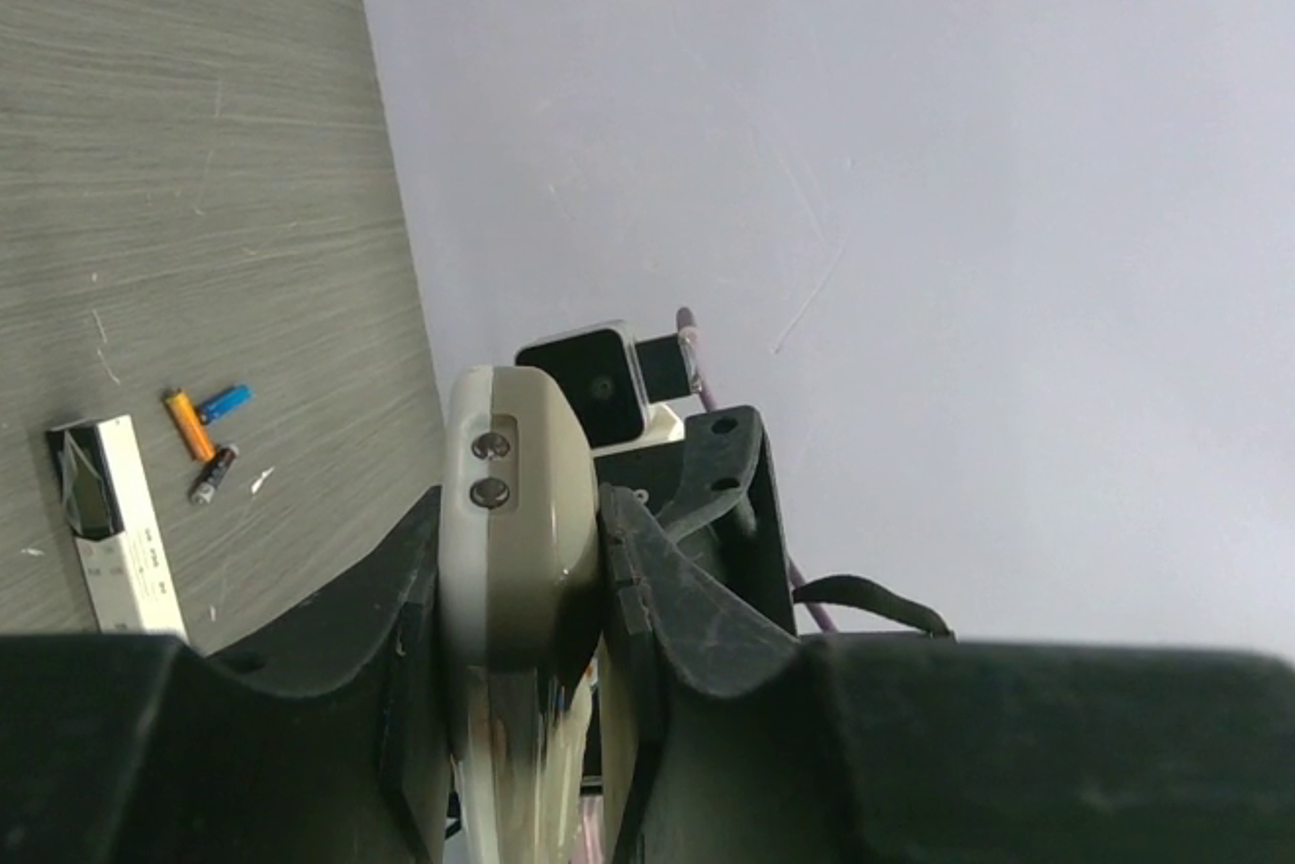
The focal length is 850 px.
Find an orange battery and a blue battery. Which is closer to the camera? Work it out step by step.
Orange battery: pixel (175, 402), depth ≈ 45.7 cm
Blue battery: pixel (234, 398), depth ≈ 50.3 cm
Depths: 45.7 < 50.3
Answer: orange battery
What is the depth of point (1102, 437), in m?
0.697
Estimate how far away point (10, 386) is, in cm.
37.0
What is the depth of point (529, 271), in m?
0.773
